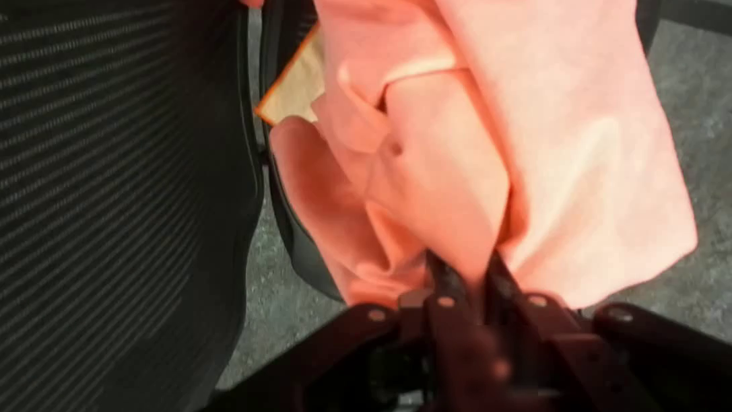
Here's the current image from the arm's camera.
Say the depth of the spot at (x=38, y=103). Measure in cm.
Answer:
Close to 25.8 cm.
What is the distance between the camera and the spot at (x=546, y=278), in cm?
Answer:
The camera is 16.2 cm from the spot at (x=546, y=278).
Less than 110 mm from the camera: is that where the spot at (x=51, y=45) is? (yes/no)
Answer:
No
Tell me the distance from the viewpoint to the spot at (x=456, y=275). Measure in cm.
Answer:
The camera is 14.7 cm from the spot at (x=456, y=275).
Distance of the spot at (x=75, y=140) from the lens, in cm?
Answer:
The camera is 28.6 cm from the spot at (x=75, y=140).
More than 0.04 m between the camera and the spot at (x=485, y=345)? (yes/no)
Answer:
Yes
